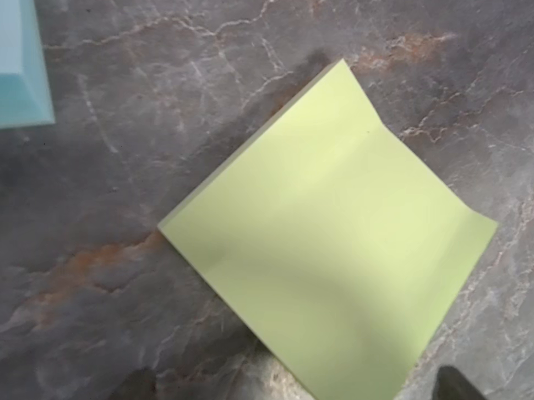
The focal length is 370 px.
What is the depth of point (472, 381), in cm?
15.6
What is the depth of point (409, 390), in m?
0.143
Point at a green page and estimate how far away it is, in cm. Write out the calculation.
Location: (334, 242)
Opposite edges: (247, 142), (430, 338)
Span in pixels = √((430 − 247)² + (338 − 142)²) = 268 px
Real span ≈ 9.0 cm
Distance = focal length × real span ÷ span in pixels = 370 × 9.0 ÷ 268 = 12.4 cm
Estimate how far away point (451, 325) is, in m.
0.153
